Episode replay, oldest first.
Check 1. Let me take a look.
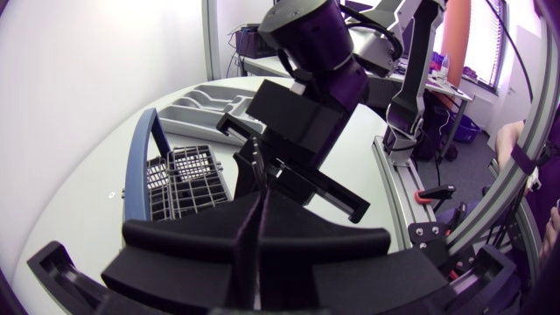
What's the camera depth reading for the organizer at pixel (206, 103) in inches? Approx. 27.2 inches
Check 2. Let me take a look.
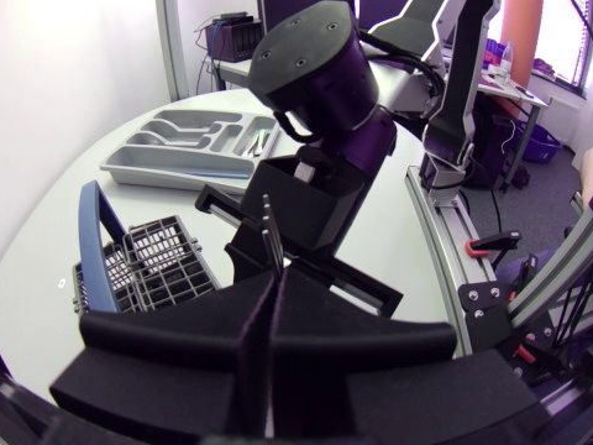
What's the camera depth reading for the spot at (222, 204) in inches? Approx. 8.0 inches
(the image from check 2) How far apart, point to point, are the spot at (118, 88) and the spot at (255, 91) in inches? Approx. 40.0 inches
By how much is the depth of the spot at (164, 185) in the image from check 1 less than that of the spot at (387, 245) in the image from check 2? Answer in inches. 7.6 inches
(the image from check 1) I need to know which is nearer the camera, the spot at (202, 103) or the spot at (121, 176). The spot at (121, 176)
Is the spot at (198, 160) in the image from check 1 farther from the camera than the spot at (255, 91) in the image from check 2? Yes
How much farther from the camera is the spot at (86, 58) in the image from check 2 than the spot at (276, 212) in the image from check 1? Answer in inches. 20.2 inches
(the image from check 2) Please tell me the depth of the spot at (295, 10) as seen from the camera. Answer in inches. Approx. 40.9 inches
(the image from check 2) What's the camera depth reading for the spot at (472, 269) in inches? Approx. 13.5 inches
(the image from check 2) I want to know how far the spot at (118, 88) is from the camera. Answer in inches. Approx. 31.1 inches
